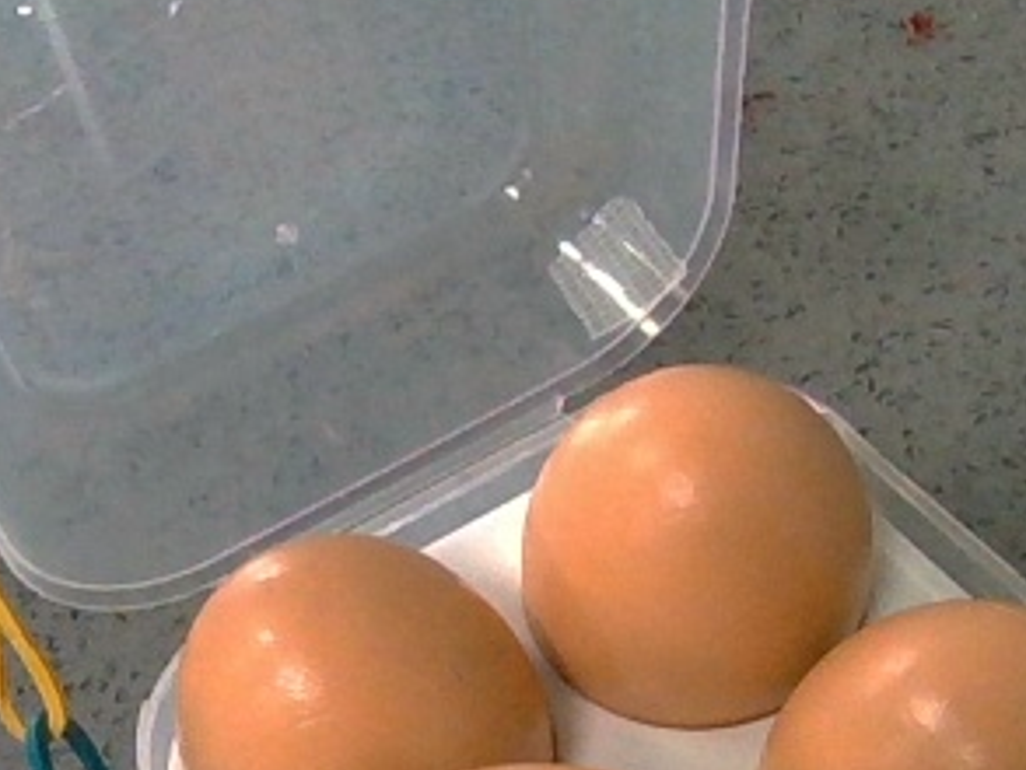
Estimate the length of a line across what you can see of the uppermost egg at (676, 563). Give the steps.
Real size: about 4.3 cm
Opposite edges: (565, 680), (817, 417)
Size in the image = sqrt((817 - 565)^2 + (680 - 417)^2) = 364 px
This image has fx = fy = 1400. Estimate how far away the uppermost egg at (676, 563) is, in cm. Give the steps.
Distance = focal length * real size / size in the image = 1400 * 4.3 / 364 = 16.5 cm
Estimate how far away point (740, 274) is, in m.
0.266
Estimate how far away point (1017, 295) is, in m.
0.249
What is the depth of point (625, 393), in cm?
16.7
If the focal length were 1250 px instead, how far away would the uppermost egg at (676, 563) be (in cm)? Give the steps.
Distance = focal length * real size / size in the image = 1250 * 4.3 / 364 = 14.8 cm
